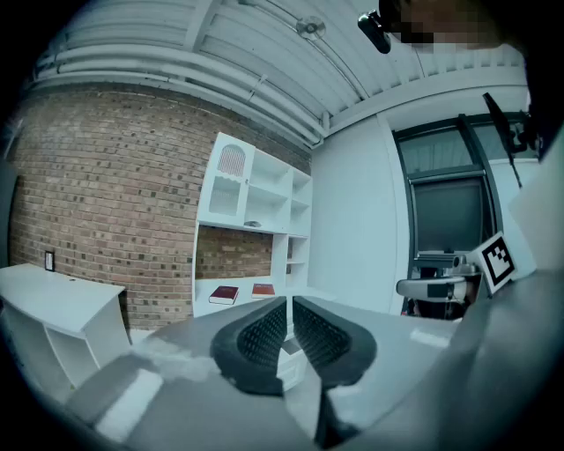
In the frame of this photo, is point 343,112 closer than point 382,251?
No

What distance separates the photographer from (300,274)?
1297mm

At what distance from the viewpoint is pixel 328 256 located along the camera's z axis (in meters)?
1.419

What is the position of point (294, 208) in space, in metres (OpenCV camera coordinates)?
(0.098, -0.207, 1.470)

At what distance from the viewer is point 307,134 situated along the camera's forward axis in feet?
4.663

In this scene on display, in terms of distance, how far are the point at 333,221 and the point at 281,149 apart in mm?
1097

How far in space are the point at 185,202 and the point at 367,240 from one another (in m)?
1.603

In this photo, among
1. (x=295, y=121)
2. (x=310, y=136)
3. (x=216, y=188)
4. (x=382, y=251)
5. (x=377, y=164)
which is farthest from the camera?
(x=310, y=136)

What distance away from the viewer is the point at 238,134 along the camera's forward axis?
1.177m

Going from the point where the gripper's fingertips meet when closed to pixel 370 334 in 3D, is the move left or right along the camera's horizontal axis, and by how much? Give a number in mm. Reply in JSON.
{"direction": "right", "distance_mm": 35}

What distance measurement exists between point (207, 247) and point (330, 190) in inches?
56.18

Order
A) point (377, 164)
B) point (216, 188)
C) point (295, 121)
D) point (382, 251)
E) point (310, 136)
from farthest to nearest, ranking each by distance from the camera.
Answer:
point (310, 136)
point (295, 121)
point (377, 164)
point (382, 251)
point (216, 188)

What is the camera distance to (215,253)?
1029 millimetres

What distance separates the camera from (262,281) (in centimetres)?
118.2

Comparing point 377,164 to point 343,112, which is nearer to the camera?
point 377,164

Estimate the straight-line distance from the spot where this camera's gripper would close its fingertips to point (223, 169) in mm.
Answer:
926

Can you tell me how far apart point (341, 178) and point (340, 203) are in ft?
0.999

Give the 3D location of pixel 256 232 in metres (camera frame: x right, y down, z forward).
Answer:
(-0.294, 0.061, 1.278)

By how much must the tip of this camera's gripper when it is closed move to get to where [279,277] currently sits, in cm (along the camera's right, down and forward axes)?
(-6.3, 40.4, 102.8)

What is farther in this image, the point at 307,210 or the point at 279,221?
the point at 307,210

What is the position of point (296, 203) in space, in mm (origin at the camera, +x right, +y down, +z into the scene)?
(105, -228, 1304)

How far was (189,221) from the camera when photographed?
0.911 metres

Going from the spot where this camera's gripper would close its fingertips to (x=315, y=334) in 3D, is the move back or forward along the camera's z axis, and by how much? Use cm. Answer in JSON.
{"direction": "back", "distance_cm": 3.4}

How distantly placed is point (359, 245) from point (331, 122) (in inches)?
63.03

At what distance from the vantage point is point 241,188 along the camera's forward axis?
2.874 feet

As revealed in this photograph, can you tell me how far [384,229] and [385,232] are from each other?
32 millimetres

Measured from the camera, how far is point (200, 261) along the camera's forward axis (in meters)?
0.947
